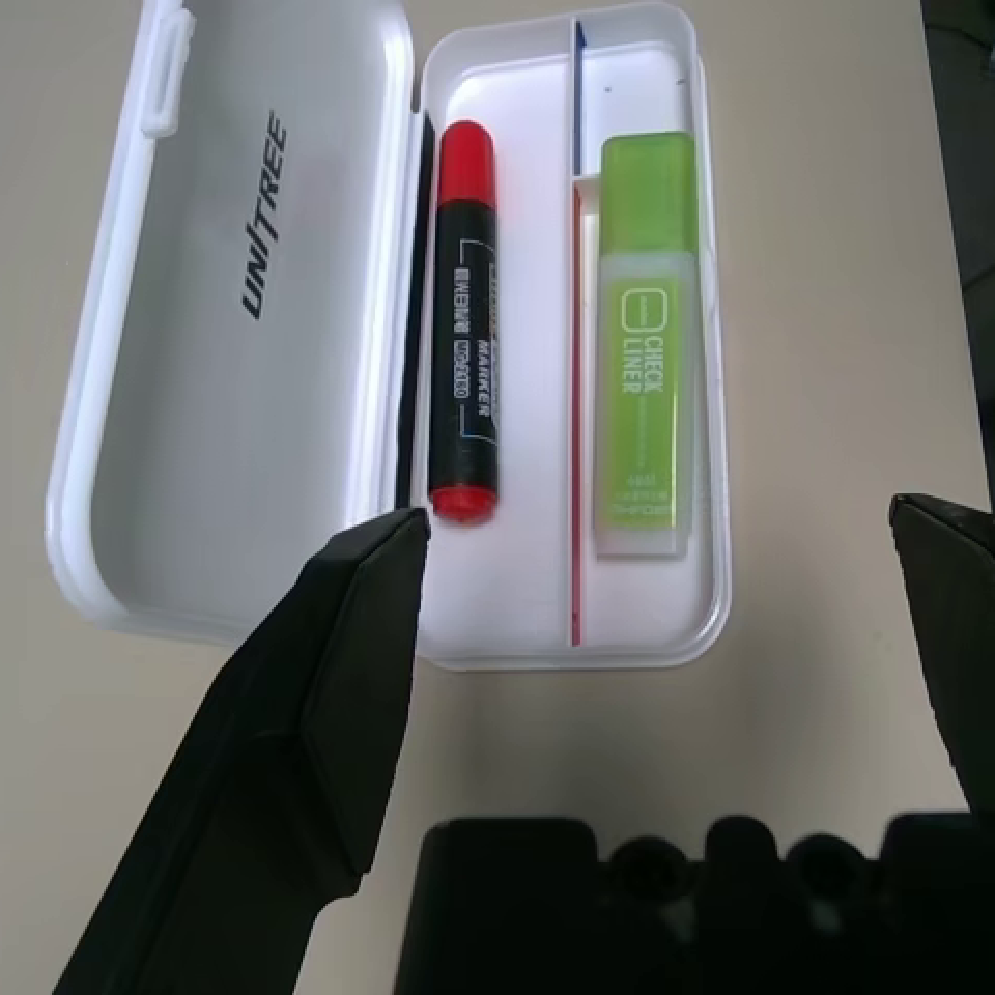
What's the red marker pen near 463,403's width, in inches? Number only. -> 0.7
